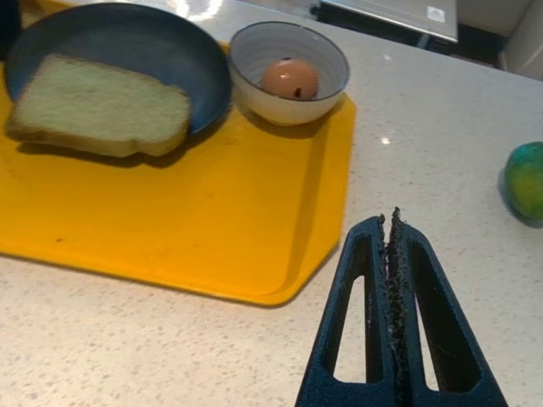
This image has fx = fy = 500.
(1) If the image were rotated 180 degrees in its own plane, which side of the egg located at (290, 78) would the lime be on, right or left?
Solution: left
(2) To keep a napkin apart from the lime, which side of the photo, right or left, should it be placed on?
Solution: left
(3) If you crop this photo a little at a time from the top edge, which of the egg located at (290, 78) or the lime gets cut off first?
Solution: the egg
